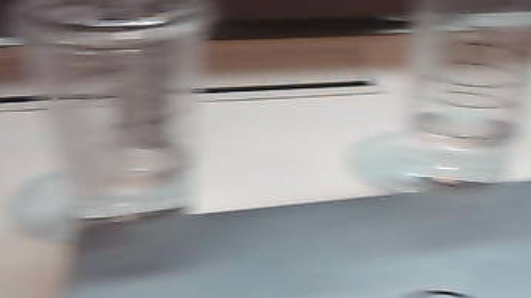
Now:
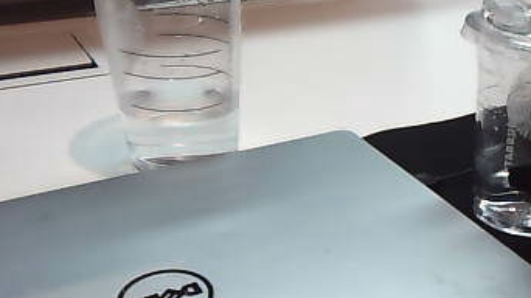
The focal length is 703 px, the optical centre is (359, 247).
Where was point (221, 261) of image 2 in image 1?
[499, 289]
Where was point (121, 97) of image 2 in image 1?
[405, 117]
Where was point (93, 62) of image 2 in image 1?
[374, 81]
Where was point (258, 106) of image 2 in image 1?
[524, 137]
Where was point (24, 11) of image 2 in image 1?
[309, 27]
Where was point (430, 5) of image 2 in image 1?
out of view
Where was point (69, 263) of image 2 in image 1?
[356, 269]
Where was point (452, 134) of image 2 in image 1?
out of view
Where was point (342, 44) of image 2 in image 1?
out of view
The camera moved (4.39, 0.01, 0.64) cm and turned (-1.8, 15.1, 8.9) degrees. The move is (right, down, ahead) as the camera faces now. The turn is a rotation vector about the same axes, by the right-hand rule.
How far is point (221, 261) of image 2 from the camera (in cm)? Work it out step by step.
In image 1: (499, 289)
Lens distortion: small
With the camera's turn undone = (499, 289) rotated by (1.8, -15.1, -8.9) degrees = (316, 259)
Parallax in x = 316 − 221 = 95 px
Pixels from centre = 316 − 359 = -43 px
Depth = (focal length × move right − pixels from centre × move ahead) ÷ parallax = (703 × 4.39 − (-43) × 0.64) ÷ 95 = (3086.17 − (-27.52)) ÷ 95 = 3113.69 ÷ 95 = 32.8 cm
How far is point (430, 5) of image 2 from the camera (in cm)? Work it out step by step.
In image 1: out of view, so can't triangulate
Depth ≈ 80.7 cm
